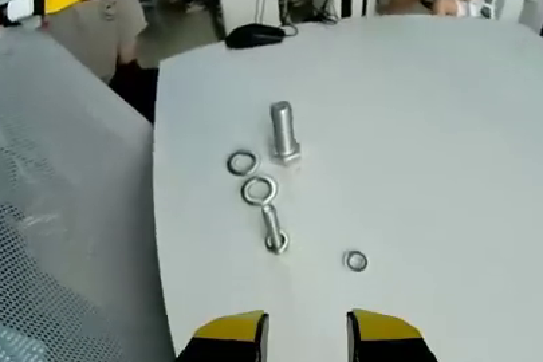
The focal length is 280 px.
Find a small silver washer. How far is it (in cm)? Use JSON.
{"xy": [252, 180], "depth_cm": 28.1}
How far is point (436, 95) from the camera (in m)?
0.36
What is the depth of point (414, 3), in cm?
191.9
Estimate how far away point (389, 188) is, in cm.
26.8
